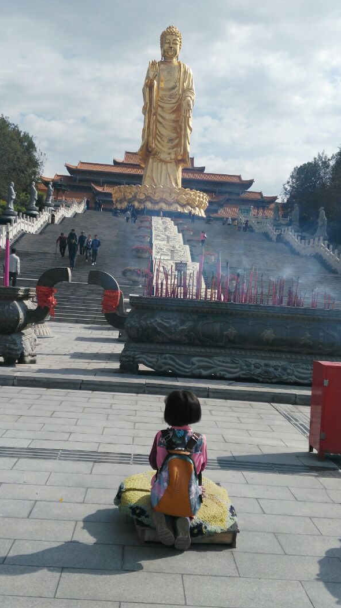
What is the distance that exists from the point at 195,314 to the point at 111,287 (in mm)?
1423

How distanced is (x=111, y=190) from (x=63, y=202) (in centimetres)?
1251

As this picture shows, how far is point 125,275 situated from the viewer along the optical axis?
21.1 metres

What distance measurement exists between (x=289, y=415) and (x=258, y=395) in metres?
0.69

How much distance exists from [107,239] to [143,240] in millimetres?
1955

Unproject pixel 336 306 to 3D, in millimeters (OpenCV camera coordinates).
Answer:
(4798, 58, 17160)

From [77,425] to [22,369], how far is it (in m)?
2.64

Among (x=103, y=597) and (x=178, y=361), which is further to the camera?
(x=178, y=361)

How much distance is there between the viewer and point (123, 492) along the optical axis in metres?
3.45

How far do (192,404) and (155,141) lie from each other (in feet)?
96.6

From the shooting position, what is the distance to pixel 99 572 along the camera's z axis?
2.79m

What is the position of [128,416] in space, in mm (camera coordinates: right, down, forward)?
(-436, 1153, 6056)

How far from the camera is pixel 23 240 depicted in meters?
26.8

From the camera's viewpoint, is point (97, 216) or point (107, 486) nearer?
point (107, 486)

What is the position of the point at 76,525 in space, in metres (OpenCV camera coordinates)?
(-0.53, 1.24, 3.32)

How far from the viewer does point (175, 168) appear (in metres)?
31.8

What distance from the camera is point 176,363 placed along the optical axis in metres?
8.17

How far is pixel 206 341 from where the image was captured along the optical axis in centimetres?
826

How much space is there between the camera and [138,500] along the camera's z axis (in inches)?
130

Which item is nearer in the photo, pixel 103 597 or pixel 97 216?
pixel 103 597

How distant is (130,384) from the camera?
7305 millimetres

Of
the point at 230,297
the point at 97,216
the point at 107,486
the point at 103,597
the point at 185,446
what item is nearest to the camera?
the point at 103,597

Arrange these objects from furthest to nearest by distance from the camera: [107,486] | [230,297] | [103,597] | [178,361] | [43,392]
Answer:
[230,297] > [178,361] > [43,392] > [107,486] > [103,597]
